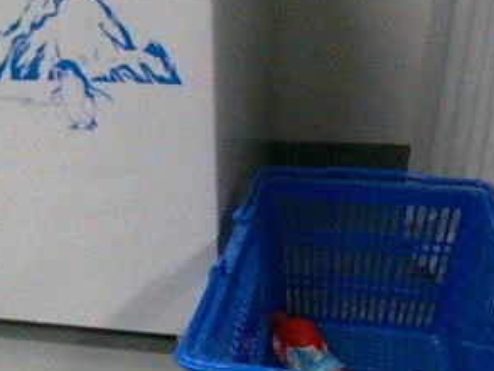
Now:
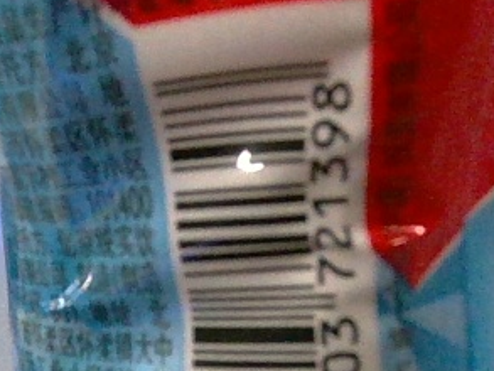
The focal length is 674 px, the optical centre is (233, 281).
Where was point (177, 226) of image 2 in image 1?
out of view
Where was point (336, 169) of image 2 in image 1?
out of view
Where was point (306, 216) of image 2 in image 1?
out of view
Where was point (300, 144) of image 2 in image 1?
out of view
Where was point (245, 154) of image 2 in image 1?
out of view
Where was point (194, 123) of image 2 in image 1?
out of view
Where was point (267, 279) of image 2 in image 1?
out of view
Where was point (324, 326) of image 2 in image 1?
out of view
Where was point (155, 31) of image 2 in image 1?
out of view
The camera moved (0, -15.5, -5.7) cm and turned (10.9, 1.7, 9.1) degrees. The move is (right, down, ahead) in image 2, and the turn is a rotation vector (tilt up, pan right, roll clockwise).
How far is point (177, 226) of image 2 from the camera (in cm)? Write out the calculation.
Match in image 1: out of view, so can't triangulate
Depth ≈ 5.7 cm
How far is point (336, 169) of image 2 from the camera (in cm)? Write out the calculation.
Match in image 1: out of view, so can't triangulate
Depth ≈ 5.4 cm
